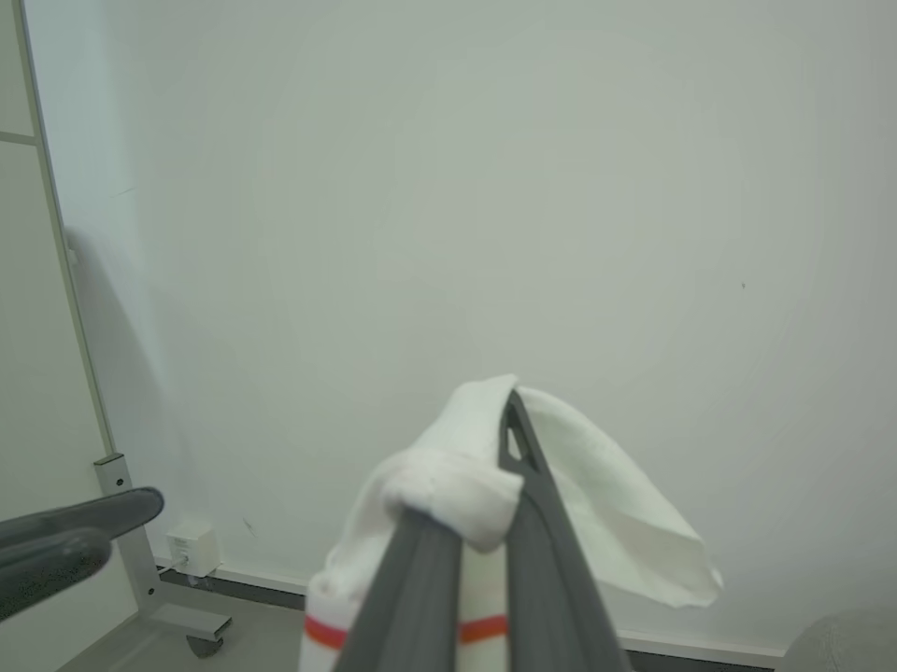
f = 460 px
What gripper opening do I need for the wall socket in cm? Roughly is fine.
10
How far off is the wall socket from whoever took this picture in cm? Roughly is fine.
92
